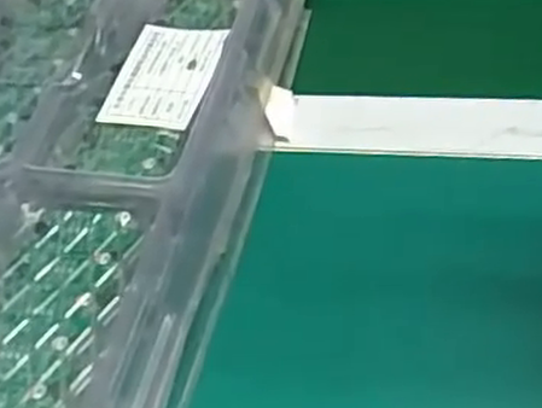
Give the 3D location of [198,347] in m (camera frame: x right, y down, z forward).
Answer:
(-0.034, 0.067, 0.438)

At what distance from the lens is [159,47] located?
0.537 meters

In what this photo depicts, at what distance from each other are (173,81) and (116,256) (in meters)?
0.115

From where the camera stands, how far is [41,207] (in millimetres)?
482

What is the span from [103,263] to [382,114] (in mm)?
173

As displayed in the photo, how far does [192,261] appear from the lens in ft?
1.444

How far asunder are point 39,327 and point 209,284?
81 millimetres

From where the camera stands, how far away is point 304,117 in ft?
1.669

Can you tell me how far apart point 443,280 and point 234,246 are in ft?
0.357

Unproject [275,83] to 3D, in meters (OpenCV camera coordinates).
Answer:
(0.003, -0.071, 0.521)

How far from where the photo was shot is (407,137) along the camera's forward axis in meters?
0.484

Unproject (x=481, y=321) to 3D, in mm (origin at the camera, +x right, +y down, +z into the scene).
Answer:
(101, 56, 429)

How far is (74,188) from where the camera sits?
1.587 feet

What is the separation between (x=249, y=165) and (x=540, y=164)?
15.4 cm

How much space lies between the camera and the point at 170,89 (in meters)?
0.513

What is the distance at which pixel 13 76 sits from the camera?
55.1cm

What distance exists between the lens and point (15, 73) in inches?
21.78

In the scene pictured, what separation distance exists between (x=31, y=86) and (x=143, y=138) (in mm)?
89
